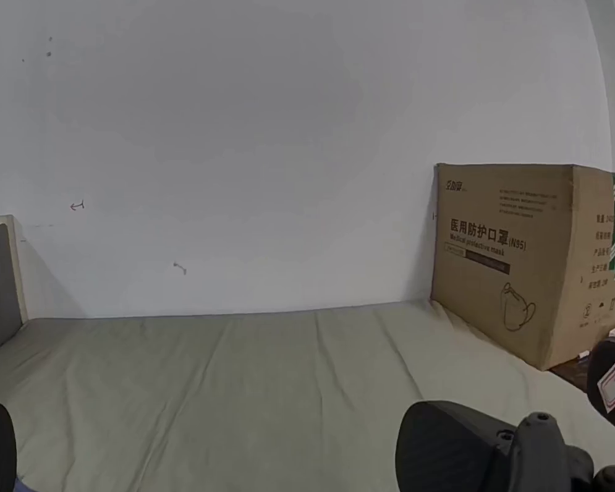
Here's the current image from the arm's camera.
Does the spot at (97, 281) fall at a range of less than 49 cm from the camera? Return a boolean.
False
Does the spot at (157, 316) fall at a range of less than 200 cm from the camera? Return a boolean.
True
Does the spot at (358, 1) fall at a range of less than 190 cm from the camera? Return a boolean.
True
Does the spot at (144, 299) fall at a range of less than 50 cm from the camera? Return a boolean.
False
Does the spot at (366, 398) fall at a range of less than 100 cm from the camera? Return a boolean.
True
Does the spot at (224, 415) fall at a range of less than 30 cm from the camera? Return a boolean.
False
